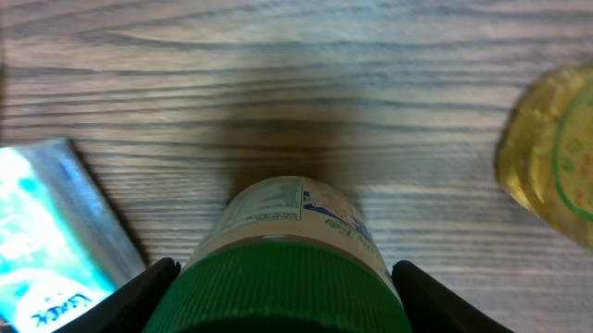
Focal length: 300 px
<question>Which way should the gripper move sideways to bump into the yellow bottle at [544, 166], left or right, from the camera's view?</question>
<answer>right</answer>
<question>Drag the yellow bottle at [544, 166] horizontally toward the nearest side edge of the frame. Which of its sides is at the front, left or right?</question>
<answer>right</answer>
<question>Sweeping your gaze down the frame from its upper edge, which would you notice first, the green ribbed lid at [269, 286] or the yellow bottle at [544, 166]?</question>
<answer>the yellow bottle</answer>
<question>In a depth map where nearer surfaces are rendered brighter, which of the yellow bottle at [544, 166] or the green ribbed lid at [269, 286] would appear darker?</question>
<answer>the yellow bottle</answer>
